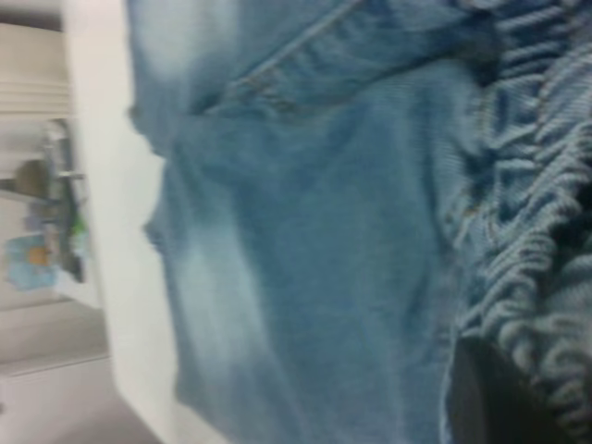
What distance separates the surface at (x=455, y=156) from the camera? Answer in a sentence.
I'd say 194 millimetres.
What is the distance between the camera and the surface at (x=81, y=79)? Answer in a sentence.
I'd estimate 816 millimetres.
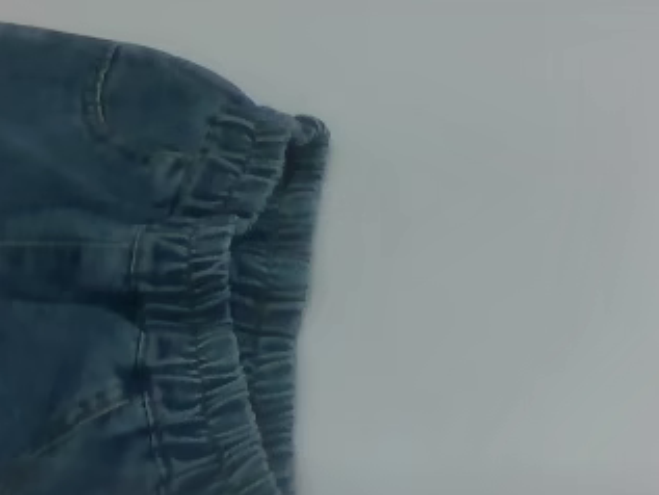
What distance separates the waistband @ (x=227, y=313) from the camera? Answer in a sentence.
I'd say 534 millimetres.
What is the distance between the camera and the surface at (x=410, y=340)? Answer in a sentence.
I'd estimate 537 millimetres.
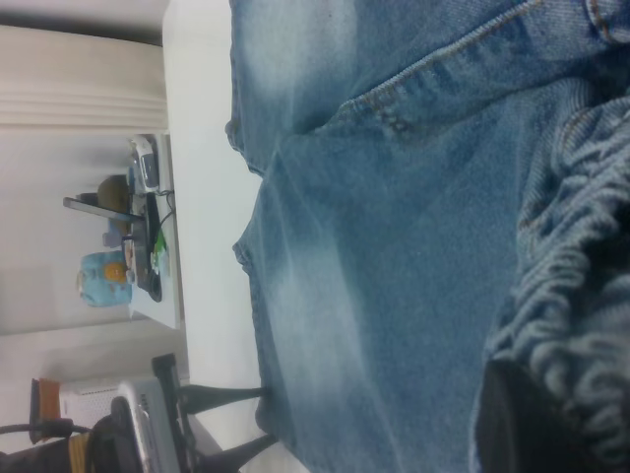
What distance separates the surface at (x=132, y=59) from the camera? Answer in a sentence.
I'd say 994 millimetres.
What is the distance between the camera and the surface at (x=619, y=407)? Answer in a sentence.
I'd estimate 106 millimetres.
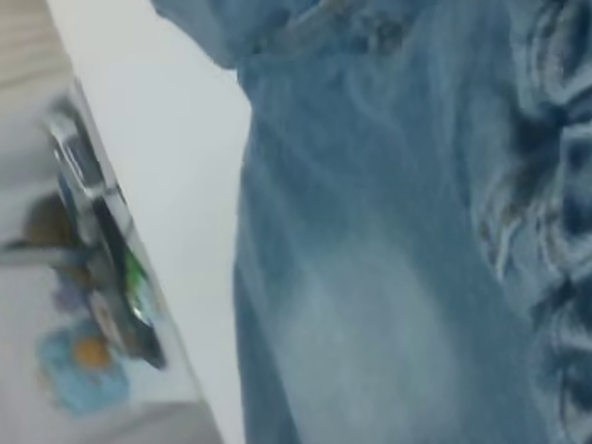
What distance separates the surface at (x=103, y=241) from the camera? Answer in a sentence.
I'd say 2094 millimetres.
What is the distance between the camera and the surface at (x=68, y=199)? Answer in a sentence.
I'd estimate 2552 millimetres.
